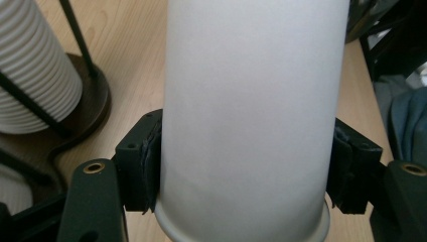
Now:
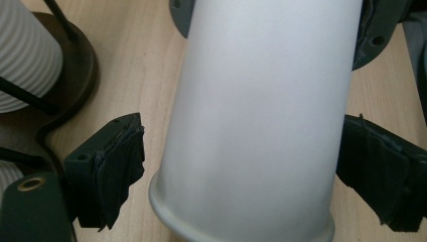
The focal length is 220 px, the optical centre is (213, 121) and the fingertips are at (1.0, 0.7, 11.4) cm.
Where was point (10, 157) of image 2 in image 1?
[24, 171]
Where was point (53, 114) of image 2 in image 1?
[66, 138]
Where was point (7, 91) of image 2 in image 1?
[36, 112]
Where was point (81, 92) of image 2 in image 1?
[93, 120]
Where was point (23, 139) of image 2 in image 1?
[36, 158]
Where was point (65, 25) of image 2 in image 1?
[90, 64]
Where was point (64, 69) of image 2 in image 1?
[82, 100]
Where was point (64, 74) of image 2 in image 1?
[81, 104]
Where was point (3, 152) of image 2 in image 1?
[19, 165]
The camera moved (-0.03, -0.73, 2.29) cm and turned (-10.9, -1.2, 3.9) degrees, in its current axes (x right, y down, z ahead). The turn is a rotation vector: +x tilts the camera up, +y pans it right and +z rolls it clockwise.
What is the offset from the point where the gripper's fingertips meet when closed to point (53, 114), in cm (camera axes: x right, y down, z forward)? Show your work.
Same point in image 1: (66, 138)
Lens distortion: small
Without the rotation = (66, 138) rotated by (10.9, 1.2, -3.9) degrees = (73, 106)
Parallax in x = 73 - 53 = 20 px
Pixels from centre = 73 - 213 = -140 px
Depth = (focal length × move right - pixels from centre × move ahead) / parallax = (220 × (-0.03) - (-140) × 2.29) / 20 = (-6.6 - (-320.6)) / 20 = 314 / 20 = 15.7 cm
Right of the camera ≈ -11.6 cm
Down from the camera ≈ -0.5 cm
From the fingertips = (right, down, depth) - fingertips = (-11.6, -0.5, 15.7) - (1.0, 0.7, 11.4) = (-12.6, -1.2, 4.3) cm
Would the fingertips close on that exact spot? no
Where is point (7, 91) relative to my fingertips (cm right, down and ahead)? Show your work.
Same point in image 1: (36, 112)
Lens distortion: small
Without the rotation = (36, 112) rotated by (10.9, 1.2, -3.9) degrees = (38, 82)
Parallax in x = 38 - 7 = 31 px
Pixels from centre = 38 - 213 = -175 px
Depth = (focal length × move right - pixels from centre × move ahead) / parallax = (220 × (-0.03) - (-175) × 2.29) / 31 = (-6.6 - (-400.75)) / 31 = 394.15 / 31 = 12.7 cm
Right of the camera ≈ -12.1 cm
Down from the camera ≈ -1.7 cm
From the fingertips = (right, down, depth) - fingertips = (-12.1, -1.7, 12.7) - (1.0, 0.7, 11.4) = (-13.1, -2.4, 1.3) cm
Would the fingertips close on that exact spot? no
